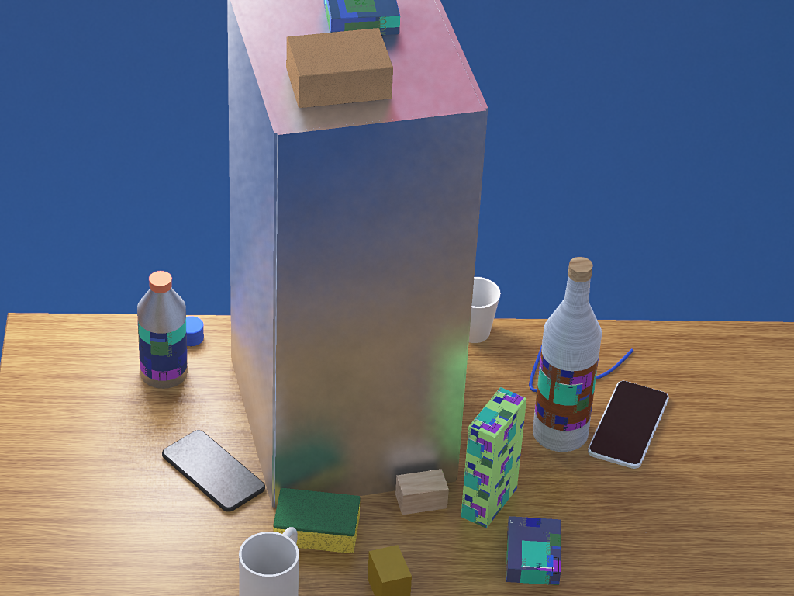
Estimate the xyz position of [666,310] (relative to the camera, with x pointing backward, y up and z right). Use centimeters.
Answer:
(-434.5, -2.2, 50.4)

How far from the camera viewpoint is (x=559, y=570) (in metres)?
2.931

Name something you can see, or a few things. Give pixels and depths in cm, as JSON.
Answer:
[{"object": "phone", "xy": [628, 424], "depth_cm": 315.8}, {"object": "box", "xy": [339, 67], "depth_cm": 264.0}]

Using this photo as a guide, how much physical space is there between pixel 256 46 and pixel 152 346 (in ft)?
1.836

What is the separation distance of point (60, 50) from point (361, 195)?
230.7 centimetres

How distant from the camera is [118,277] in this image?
4.352 m

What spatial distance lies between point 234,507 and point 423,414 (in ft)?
0.911

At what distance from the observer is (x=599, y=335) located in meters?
3.020

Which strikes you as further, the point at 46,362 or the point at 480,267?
the point at 480,267

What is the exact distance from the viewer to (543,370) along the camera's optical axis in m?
3.057

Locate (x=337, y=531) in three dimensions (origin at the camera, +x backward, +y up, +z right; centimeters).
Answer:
(-295.0, -29.6, -7.5)

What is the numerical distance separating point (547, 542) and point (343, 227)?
52.4cm

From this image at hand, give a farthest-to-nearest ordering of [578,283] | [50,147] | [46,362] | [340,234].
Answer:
[50,147], [46,362], [578,283], [340,234]

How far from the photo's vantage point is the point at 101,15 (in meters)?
4.979

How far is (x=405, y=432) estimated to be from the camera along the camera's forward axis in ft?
9.815

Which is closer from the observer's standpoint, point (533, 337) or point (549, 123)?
point (533, 337)

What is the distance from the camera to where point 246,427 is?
313.7 cm

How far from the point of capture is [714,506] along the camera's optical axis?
306.2 cm
